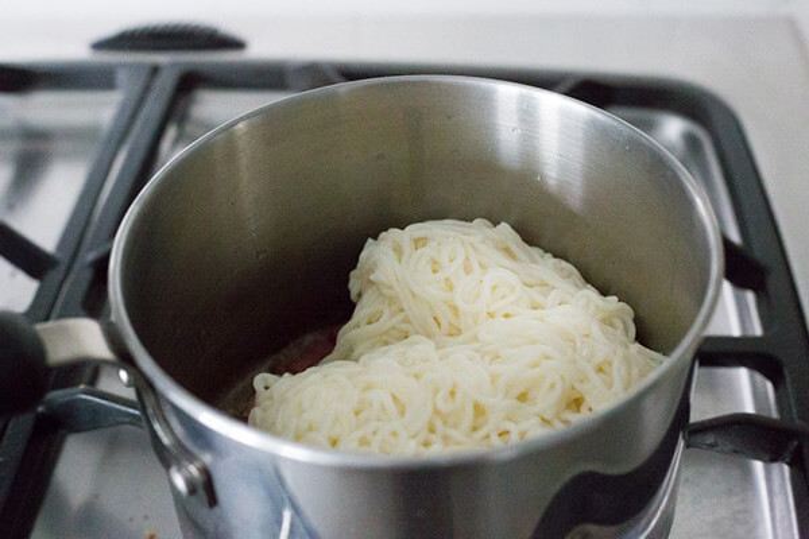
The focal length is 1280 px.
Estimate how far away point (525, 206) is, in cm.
49.2
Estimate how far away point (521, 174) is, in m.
0.48
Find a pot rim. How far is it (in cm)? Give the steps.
Pixel: (368, 458)
Opposite edges: (120, 329), (719, 275)
Apparent size = √((719 − 120)² + (329 − 275)²) = 601 px
True size ≈ 16.1 cm
Distance from the camera = focal length × true size / apparent size = 1280 × 16.1 / 601 = 34.3 cm
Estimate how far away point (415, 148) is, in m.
0.48
